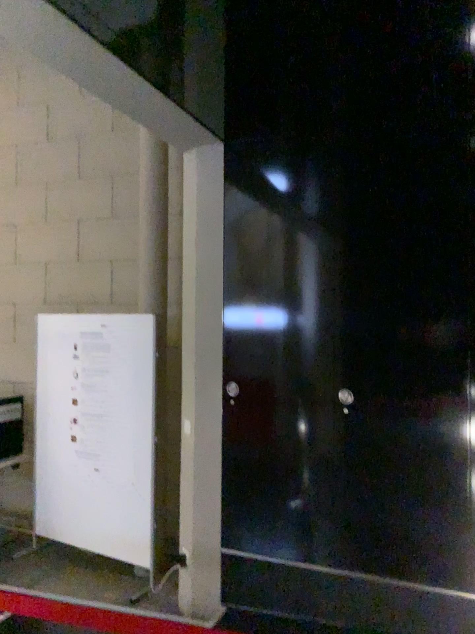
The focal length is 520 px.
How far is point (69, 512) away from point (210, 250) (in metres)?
2.47

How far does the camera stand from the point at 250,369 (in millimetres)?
3160

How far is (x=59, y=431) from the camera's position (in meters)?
4.27

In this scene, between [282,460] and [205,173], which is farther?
[205,173]

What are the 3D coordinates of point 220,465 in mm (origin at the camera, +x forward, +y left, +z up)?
(3250, 101, -962)

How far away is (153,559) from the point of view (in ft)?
12.8

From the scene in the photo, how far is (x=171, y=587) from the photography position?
3.74 metres

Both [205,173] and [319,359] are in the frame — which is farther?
[205,173]

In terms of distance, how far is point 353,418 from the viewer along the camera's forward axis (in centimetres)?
292

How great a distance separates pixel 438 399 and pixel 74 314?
2.94 metres

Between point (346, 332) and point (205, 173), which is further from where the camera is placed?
point (205, 173)

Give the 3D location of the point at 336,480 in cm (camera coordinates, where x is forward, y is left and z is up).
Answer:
(294, -56, -95)

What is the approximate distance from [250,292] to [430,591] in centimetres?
187

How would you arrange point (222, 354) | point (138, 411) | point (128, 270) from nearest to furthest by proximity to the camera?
point (222, 354) < point (138, 411) < point (128, 270)

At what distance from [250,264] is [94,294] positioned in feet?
7.43

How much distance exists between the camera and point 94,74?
2283 millimetres

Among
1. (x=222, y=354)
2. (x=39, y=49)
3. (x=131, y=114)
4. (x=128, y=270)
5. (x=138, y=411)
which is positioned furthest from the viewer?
(x=128, y=270)

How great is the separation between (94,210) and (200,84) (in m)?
2.05

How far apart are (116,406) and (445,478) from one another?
2.33m

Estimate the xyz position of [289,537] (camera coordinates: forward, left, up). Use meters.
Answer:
(3.03, -0.31, -1.31)

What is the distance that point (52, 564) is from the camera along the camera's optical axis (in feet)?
13.7

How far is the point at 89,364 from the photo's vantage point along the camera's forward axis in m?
4.11

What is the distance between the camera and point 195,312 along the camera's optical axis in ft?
11.1
